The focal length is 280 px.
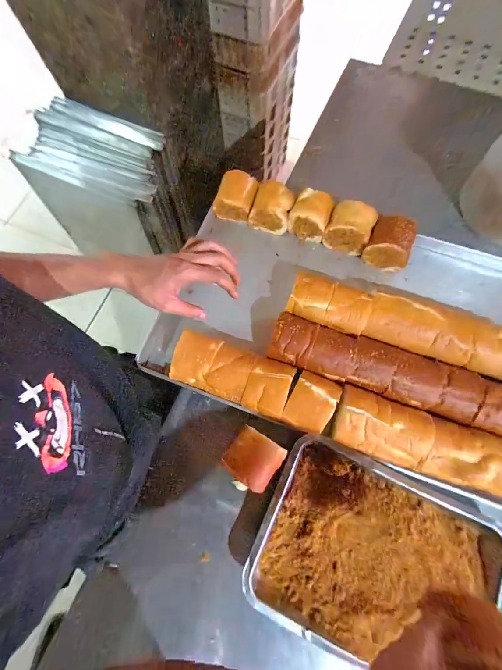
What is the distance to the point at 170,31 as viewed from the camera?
2.625 ft

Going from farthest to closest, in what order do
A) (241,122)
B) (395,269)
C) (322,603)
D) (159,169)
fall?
(241,122)
(159,169)
(395,269)
(322,603)

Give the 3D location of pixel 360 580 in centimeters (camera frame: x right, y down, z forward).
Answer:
(16.0, 36.0, 41.7)

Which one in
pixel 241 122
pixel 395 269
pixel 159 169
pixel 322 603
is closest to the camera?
pixel 322 603

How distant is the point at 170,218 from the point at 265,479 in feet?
2.64

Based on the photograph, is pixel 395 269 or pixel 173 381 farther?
pixel 395 269

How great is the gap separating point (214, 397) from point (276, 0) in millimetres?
1276

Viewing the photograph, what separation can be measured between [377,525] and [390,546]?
3.3 cm

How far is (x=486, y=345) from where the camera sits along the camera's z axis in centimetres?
47.6

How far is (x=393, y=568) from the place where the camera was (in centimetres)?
42.0

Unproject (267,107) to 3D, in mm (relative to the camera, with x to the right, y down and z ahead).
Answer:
(67, -904, 1128)

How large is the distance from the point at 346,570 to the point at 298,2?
1.66 meters

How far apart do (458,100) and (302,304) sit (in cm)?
67.4

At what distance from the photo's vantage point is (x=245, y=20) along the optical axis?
910 millimetres

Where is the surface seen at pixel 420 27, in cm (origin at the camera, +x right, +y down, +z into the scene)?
(55.8, -101.3, 93.6)

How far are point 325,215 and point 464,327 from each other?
0.32m

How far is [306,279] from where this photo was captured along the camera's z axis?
1.679 feet

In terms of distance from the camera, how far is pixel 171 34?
80.7cm

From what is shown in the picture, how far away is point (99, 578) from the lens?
0.45m

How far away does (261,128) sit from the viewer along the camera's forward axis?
1.22 metres

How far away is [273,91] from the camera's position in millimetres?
1189

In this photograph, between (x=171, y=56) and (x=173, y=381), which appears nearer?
(x=173, y=381)

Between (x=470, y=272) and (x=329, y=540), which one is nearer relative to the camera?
(x=329, y=540)
